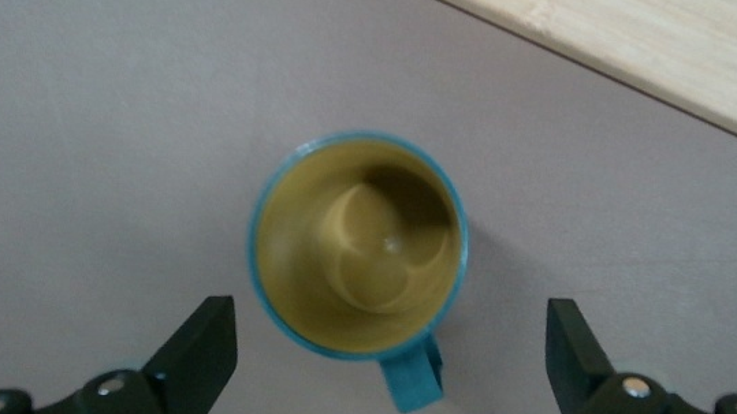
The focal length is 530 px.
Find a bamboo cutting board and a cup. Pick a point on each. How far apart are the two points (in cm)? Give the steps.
Bamboo cutting board: at (713, 26), depth: about 29.2 cm
Cup: at (360, 226), depth: about 28.7 cm
Gap in the image plane: about 22.3 cm
Depth gap = 29.2 - 28.7 = 0.5 cm
Total distance = sqrt(gap in the image plane^2 + depth gap^2) = sqrt(22.3^2 + 0.5^2) = 22.3 cm
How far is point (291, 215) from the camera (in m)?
0.225
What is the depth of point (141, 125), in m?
0.311
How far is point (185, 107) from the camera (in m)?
0.312
